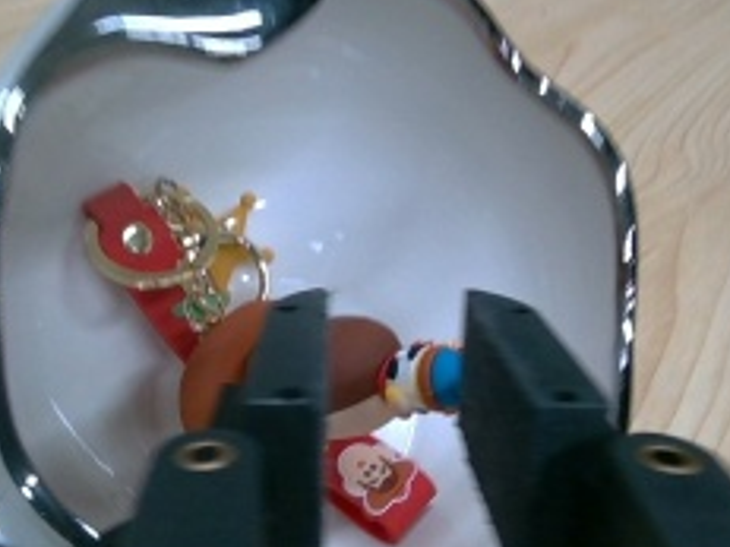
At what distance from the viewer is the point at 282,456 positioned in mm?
80

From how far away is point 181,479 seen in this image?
2.68 inches

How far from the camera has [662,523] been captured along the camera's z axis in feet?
0.20

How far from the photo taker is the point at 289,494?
80 mm

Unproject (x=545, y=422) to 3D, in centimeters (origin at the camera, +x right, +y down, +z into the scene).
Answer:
(2.0, 1.7, 7.7)

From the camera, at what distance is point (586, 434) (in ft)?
0.26

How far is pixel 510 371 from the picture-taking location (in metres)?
0.09

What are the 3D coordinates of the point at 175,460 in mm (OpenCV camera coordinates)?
(-20, 20, 71)

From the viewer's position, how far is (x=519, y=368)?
8.5 cm

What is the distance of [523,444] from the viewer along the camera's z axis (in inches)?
3.18

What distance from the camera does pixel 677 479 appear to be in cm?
6.9
